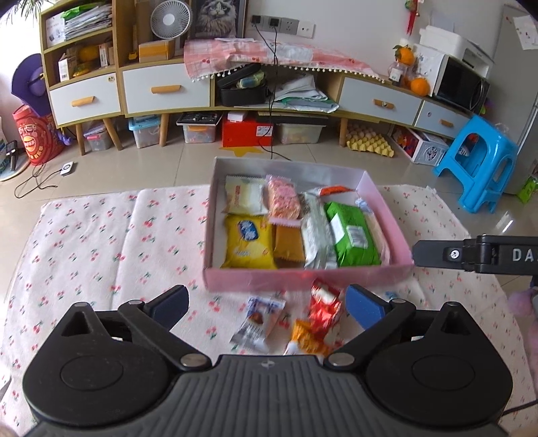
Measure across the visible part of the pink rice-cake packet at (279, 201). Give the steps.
Real span ≈ 4.0 cm
Opposite edges: (268, 202), (299, 200)
Span in the image = √((299 − 268)² + (202 − 200)²) = 31 px
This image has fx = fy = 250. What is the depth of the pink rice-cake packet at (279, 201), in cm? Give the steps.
Distance = focal length × real span ÷ span in the image = 250 × 4.0 ÷ 31 = 32.3 cm
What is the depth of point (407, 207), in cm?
41.6
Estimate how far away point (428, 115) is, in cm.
102.9
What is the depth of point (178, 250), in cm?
29.5
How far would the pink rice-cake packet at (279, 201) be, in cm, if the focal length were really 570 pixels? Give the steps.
Distance = focal length × real span ÷ span in the image = 570 × 4.0 ÷ 31 = 73.5 cm
